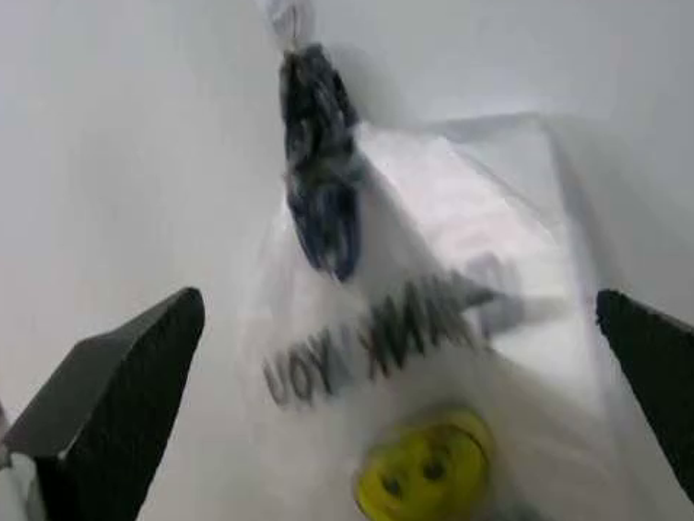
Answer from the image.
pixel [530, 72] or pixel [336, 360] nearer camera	pixel [530, 72]
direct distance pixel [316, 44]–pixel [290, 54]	0.8 in
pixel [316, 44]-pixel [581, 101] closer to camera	pixel [581, 101]
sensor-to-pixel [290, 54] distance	14.3 in
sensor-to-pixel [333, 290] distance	14.0 in
